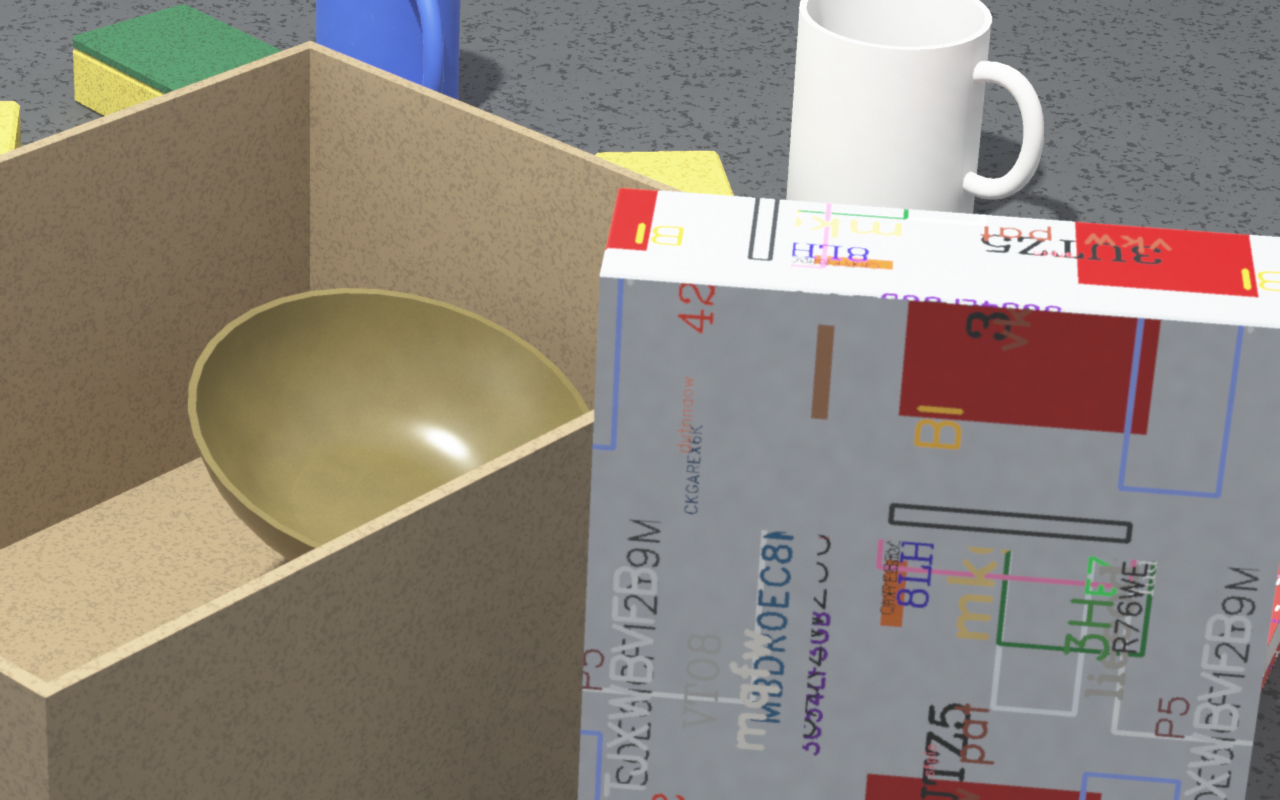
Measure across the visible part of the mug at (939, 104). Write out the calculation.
Actual size ≈ 11.8 cm
Endpoints: (794, 94), (1041, 111)
Apparent size = √((1041 - 794)² + (111 - 94)²) = 248 px
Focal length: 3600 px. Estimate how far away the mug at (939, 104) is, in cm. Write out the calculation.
Distance from the camera = focal length · actual size / apparent size = 3600 · 11.8 / 248 = 171.3 cm
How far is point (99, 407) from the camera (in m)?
1.453
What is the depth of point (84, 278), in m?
1.421
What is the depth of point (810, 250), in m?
1.030
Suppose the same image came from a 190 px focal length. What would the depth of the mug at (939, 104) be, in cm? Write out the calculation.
Distance from the camera = focal length · actual size / apparent size = 190 · 11.8 / 248 = 9.0 cm
